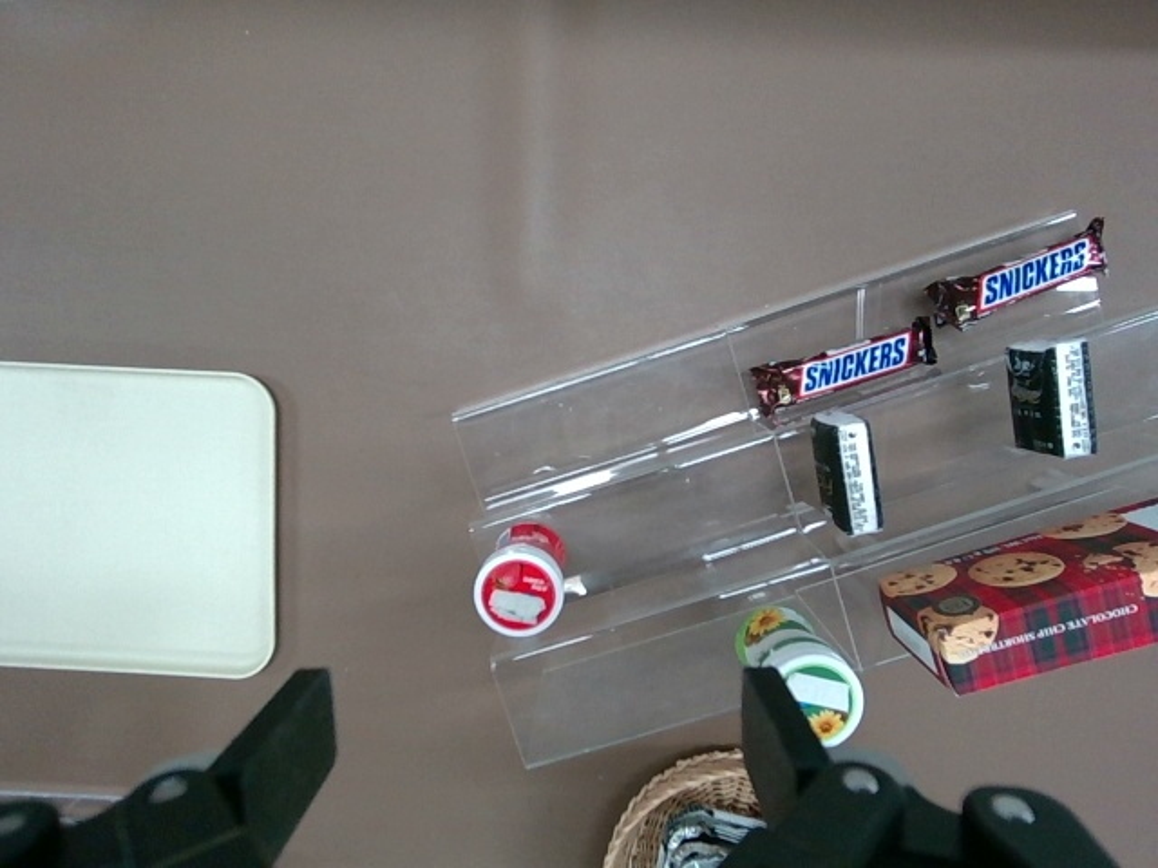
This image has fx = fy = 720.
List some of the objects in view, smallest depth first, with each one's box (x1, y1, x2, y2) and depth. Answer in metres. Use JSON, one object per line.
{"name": "green white container", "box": [736, 608, 865, 747], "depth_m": 0.343}
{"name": "chocolate candy bar", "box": [1006, 340, 1096, 458], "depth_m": 0.427}
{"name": "red white container", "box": [474, 523, 566, 637], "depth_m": 0.431}
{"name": "small black box", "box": [811, 410, 883, 535], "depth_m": 0.436}
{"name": "chocolate candy bar", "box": [751, 316, 937, 416], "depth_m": 0.501}
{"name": "clear plastic organizer", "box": [452, 212, 1154, 767], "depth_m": 0.589}
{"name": "wicker basket", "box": [603, 749, 760, 868], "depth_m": 0.607}

